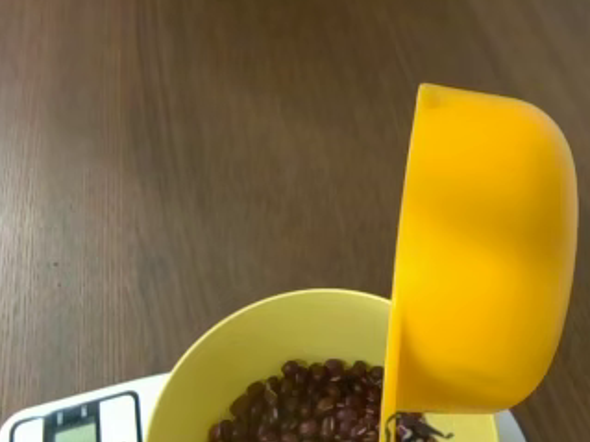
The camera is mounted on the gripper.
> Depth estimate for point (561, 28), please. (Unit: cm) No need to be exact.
Roughly 49cm.
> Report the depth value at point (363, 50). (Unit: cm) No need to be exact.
Roughly 47cm.
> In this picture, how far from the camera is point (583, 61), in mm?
Roughly 460mm.
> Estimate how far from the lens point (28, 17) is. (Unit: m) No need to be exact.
Roughly 0.49m.
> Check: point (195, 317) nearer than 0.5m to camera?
Yep.
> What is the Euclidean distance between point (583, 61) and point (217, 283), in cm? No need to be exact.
Roughly 34cm.
